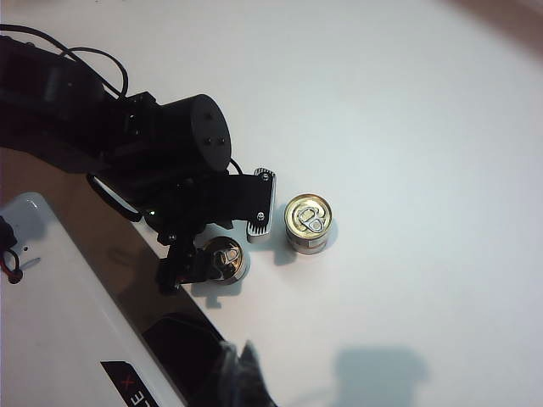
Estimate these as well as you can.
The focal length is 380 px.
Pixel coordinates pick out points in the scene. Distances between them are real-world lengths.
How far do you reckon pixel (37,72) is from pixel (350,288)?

15.0 inches

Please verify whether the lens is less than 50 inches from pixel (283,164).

yep

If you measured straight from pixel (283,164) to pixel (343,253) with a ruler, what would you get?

5.9 inches

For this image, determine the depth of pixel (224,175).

15.1 inches

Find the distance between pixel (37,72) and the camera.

9.7 inches

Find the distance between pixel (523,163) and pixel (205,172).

17.1 inches

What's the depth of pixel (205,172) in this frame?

12.1 inches

